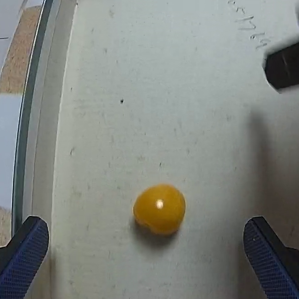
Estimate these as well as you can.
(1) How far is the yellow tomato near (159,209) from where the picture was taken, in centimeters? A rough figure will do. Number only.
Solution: 11
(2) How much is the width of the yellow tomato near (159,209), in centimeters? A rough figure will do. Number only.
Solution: 2
